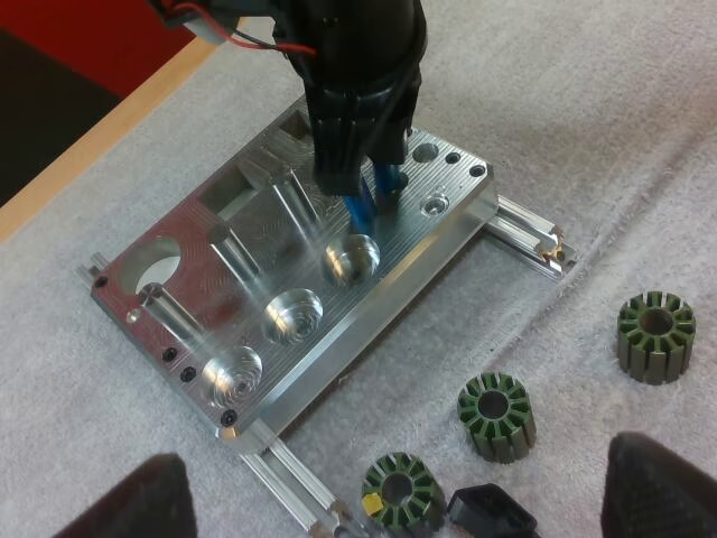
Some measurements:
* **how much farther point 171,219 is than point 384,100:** 170 mm
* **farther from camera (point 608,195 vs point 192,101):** Point 192,101
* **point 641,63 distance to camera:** 513 mm
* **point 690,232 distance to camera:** 426 mm
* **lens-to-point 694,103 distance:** 479 mm
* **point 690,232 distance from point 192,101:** 443 mm
